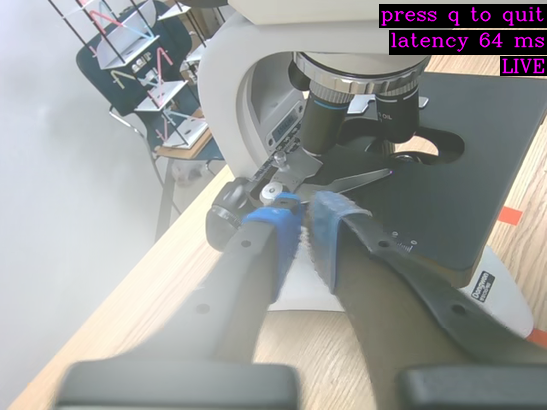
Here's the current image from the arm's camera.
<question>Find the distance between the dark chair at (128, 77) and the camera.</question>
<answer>111.0 centimetres.</answer>
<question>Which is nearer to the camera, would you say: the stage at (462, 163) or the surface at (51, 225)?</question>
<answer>The stage at (462, 163).</answer>
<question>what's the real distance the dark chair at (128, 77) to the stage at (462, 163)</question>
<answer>118.4 centimetres.</answer>
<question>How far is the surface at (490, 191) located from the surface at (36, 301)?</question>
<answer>134.3 centimetres.</answer>
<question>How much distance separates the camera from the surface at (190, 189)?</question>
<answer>155.2 centimetres.</answer>
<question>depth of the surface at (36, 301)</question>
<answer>110.6 centimetres.</answer>
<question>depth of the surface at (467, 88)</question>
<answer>20.4 centimetres.</answer>
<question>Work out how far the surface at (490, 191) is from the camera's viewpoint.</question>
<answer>15.8 centimetres.</answer>
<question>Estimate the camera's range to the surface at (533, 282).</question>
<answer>29.3 centimetres.</answer>
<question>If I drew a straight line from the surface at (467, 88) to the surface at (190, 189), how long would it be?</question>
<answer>144.3 centimetres.</answer>
